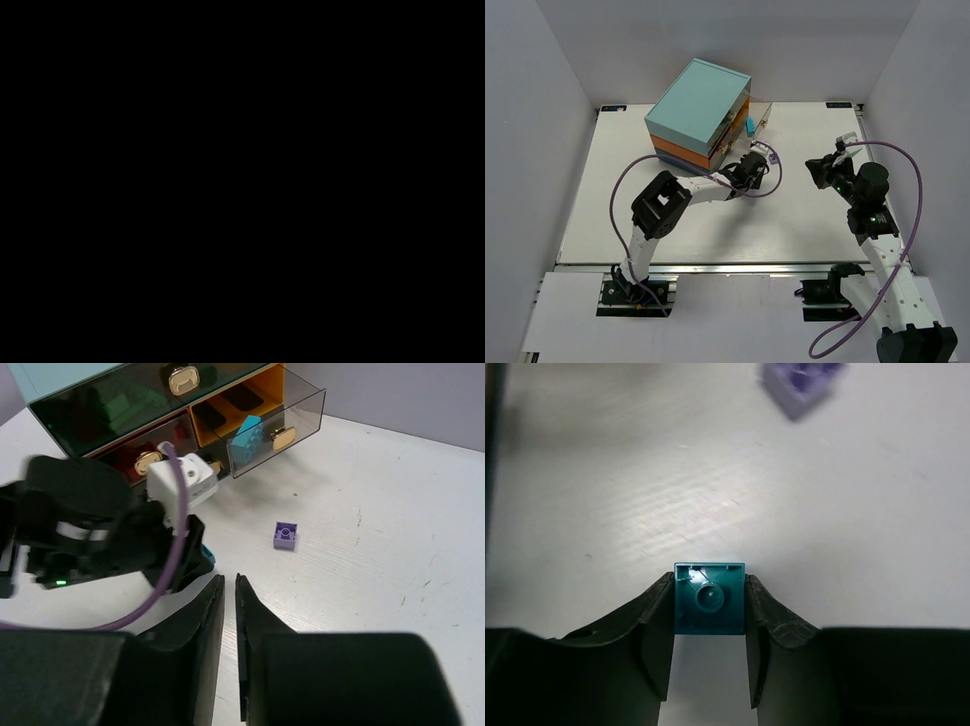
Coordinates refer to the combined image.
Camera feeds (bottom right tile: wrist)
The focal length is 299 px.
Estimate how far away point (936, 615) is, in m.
0.17
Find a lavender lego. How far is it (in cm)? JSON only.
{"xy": [801, 382], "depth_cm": 15.3}
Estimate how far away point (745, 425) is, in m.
0.17
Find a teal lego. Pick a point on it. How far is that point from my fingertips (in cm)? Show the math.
Where the fingertips would meet: at (711, 580), depth ~ 14.9 cm
Teal lego: at (709, 599), depth ~ 13.2 cm
Forward = object depth - fingertip depth = 13.2 - 14.9 = -1.7 cm
Right of the fingertips ~ 0.0 cm
Down from the fingertips ~ 0.7 cm
Straight-line distance = sqrt(forward**2 + right**2 + down**2) = sqrt((-1.7)**2 + 0.0**2 + 0.7**2) = 1.8 cm
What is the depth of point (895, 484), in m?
0.17
